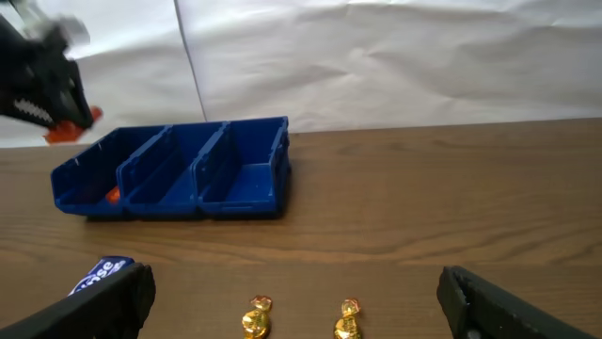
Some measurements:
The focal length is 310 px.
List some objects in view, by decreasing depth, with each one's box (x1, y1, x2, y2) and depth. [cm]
blue plastic bin: [51, 117, 290, 218], 44.1 cm
blue wrapped candy: [69, 256, 135, 296], 31.6 cm
gold wrapped candy: [242, 296, 272, 339], 26.0 cm

